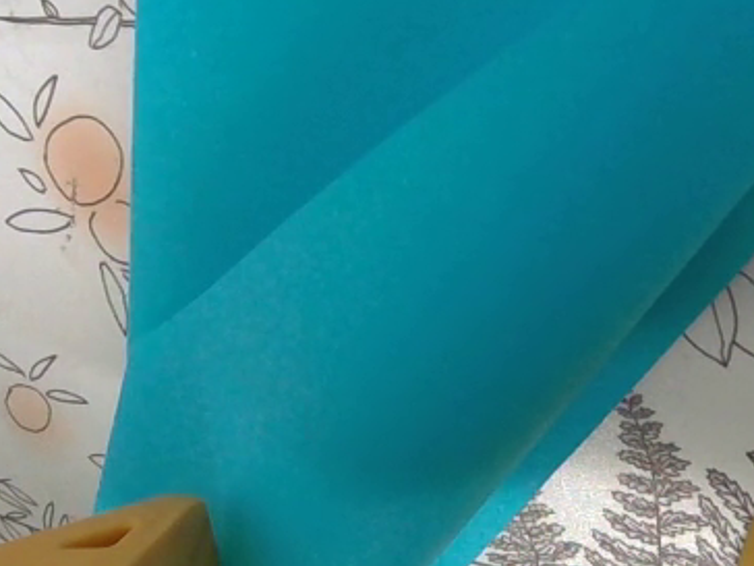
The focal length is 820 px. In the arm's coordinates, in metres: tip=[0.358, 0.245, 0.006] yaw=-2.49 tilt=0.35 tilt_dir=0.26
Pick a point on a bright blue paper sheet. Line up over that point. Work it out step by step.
Bright blue paper sheet: pixel (494, 79)
Where the gripper would land: (503, 517)
Error right in the image: about -0.001 m
Error up in the image: about 0.051 m
Image right, in the arm's axes = (cos(yaw), sin(yaw)) = (cos(-2.49), sin(-2.49)) = (-0.795, -0.606)
Image up, in the arm's axes = (-sin(yaw), cos(yaw)) = (0.606, -0.795)
Move = error right * image right + error up * image up = -0.001 * (-0.795, -0.606) + 0.051 * (0.606, -0.795) = (0.032, -0.040) m
Target = tip + move = (0.358, 0.245) + (0.032, -0.040) = (0.390, 0.205) m
Length of the move = sqrt(0.032^2 + (-0.040)^2) = 0.051 m
Lined up already (within 0.02 m)? 0.051 >= 0.02, so no
